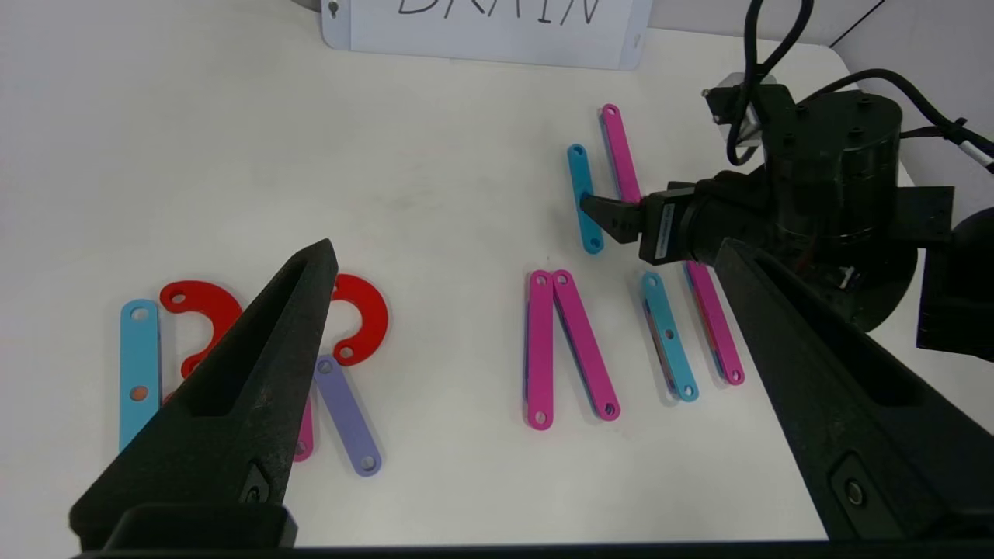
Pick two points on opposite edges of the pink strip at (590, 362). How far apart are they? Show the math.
Real span ≈ 12.8 cm
Opposite edges: (558, 271), (611, 420)
Span in the image = √((611 - 558)² + (420 - 271)²) = 158 px
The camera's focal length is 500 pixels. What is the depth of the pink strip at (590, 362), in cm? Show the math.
Depth = focal length × real span / span in the image = 500 × 12.8 / 158 = 40.5 cm
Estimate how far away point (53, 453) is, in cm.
28.4
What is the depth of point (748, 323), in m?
0.112
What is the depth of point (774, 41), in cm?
71.4
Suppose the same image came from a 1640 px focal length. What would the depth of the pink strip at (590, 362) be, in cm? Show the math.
Depth = focal length × real span / span in the image = 1640 × 12.8 / 158 = 132.9 cm
